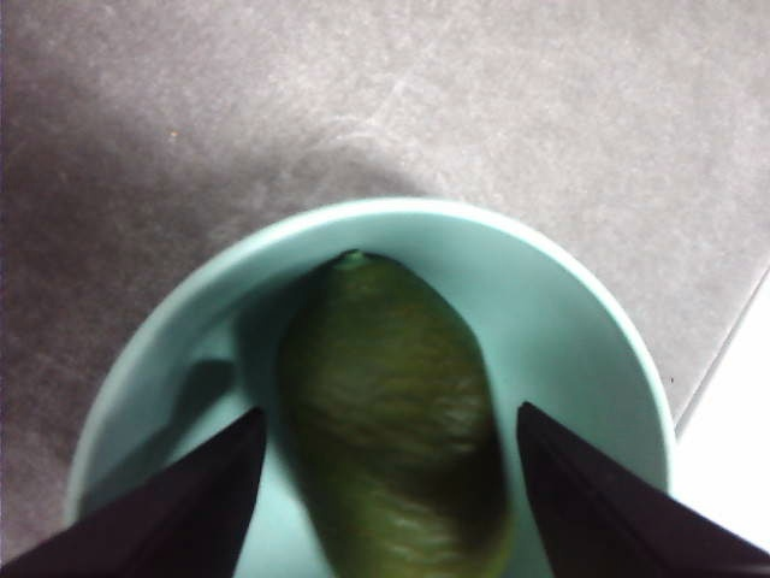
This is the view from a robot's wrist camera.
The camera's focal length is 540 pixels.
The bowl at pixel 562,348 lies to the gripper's right.
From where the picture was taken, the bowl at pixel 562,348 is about 5 inches away.
